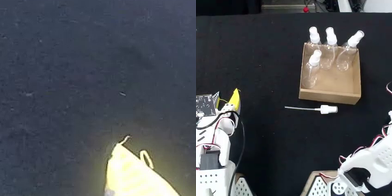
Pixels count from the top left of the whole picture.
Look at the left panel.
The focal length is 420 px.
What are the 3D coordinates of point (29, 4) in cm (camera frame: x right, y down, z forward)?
(-5.9, -8.1, 36.1)

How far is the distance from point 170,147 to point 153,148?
0.037ft

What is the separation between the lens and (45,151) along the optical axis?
10.13 inches

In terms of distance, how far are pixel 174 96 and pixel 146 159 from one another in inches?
2.59

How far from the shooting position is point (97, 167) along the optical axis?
257mm

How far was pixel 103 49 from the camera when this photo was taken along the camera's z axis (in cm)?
33.8

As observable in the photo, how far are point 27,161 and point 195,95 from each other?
0.14m

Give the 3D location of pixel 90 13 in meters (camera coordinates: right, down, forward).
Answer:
(-0.007, -0.073, 0.369)

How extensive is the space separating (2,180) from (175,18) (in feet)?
0.74

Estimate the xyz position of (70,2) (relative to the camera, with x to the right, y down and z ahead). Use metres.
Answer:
(-0.024, -0.085, 0.375)

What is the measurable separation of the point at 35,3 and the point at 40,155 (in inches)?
6.34

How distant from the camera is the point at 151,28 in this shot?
37.0 cm

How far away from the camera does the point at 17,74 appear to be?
0.980 ft

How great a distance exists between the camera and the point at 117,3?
0.39 m

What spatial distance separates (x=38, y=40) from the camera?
1.082 ft

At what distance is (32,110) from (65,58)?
0.06 metres

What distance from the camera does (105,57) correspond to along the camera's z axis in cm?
33.1

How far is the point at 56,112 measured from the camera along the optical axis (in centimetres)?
28.2
